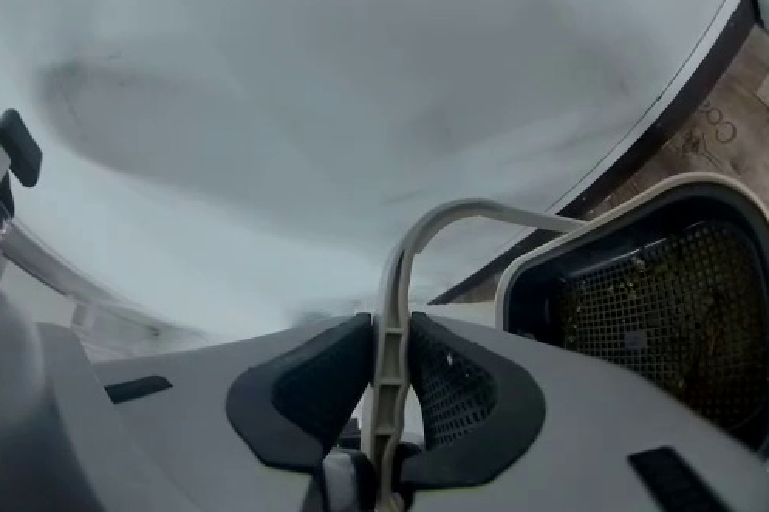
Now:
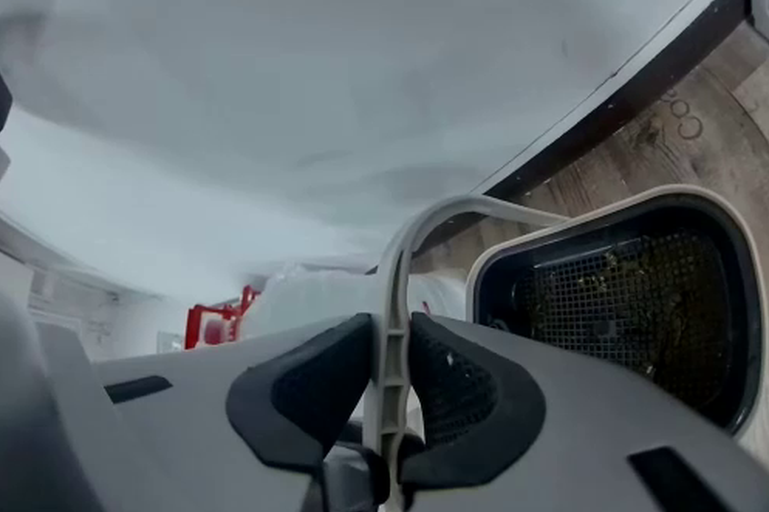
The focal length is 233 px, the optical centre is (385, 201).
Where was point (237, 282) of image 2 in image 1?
[284, 318]
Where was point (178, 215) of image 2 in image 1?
[249, 250]
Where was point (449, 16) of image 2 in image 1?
[543, 65]
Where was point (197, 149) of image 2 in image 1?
[289, 186]
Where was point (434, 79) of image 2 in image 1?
[524, 118]
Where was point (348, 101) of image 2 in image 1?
[449, 139]
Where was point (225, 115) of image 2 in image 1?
[328, 154]
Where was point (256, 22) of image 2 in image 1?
[379, 68]
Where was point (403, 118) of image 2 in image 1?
[493, 152]
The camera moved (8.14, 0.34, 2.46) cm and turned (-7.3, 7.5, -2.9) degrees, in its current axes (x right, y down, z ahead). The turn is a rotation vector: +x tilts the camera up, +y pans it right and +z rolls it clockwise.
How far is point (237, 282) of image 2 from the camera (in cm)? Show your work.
Same point in image 1: (284, 318)
Lens distortion: too large to triangulate
Depth ≈ 86.5 cm
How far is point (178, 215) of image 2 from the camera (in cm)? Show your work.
Same point in image 1: (249, 250)
Lens distortion: too large to triangulate
Depth ≈ 40.1 cm
